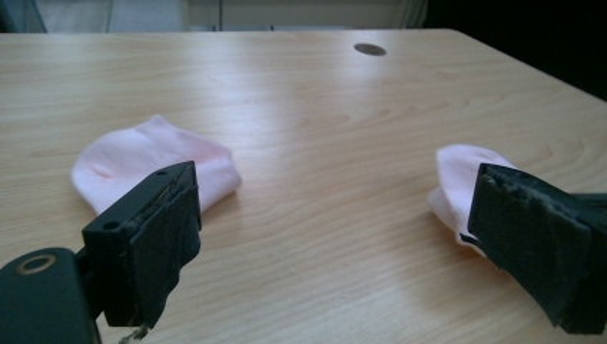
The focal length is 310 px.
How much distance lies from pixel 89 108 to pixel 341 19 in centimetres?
155.9

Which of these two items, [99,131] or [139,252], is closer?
[139,252]

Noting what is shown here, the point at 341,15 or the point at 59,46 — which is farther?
the point at 341,15

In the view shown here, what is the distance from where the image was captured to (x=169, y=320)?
0.14 meters

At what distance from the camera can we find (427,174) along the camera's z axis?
0.26 m

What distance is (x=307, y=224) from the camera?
0.20 metres

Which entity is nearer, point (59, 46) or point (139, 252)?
point (139, 252)

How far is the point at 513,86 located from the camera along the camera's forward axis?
429mm

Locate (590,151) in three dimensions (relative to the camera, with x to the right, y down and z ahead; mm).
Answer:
(300, -21, 320)

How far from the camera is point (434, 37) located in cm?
56.4

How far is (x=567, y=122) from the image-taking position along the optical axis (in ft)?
1.19

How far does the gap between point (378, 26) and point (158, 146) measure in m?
1.75

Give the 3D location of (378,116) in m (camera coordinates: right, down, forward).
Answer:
(0.078, -0.056, 0.317)

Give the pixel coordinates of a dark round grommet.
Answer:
(370,49)

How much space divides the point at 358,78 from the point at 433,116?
0.344 feet

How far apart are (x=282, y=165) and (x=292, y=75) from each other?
16.5 cm

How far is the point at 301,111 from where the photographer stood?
305 mm

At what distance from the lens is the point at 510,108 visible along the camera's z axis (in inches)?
14.76
